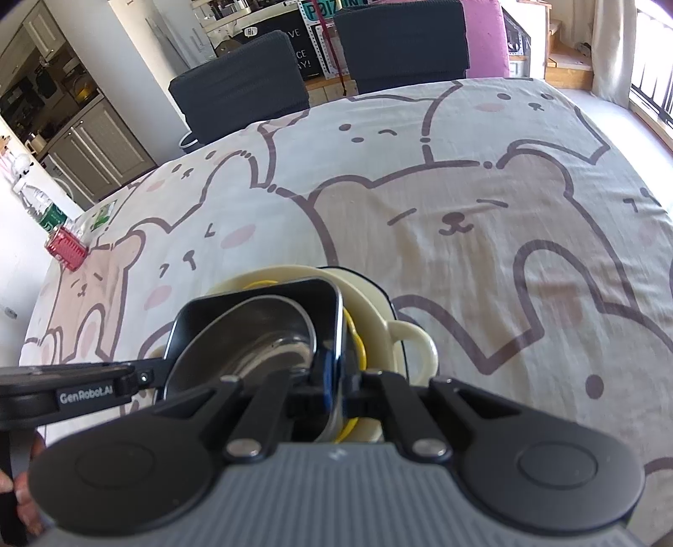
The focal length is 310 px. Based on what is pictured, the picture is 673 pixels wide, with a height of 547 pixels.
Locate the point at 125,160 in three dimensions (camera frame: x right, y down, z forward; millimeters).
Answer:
(-1737, -1027, 1998)

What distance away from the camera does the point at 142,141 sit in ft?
6.148

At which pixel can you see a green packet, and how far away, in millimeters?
(104, 213), 555 millimeters

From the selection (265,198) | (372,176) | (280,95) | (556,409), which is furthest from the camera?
(280,95)

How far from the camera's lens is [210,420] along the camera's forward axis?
64 mm

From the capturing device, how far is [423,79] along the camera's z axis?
81.2 centimetres

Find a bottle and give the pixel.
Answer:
[41, 207]

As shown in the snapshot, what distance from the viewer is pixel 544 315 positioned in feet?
0.745

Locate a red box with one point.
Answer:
(68, 247)

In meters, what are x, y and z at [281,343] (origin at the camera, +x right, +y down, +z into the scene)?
(-0.033, 0.035, 0.184)

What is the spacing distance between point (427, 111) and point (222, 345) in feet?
1.419

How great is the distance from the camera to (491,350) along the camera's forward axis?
0.229 meters

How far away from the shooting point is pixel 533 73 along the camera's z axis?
1508 mm

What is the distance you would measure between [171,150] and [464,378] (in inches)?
97.96

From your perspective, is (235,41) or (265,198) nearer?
(265,198)

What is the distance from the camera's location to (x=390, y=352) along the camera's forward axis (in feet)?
0.573

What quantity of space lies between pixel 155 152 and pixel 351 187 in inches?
92.52

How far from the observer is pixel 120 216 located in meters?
0.519

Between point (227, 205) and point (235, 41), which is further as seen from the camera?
point (235, 41)

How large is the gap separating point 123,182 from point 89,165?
38.4 centimetres

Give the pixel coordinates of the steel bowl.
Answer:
(261, 337)

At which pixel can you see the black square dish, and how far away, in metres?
[324,300], 0.171 metres
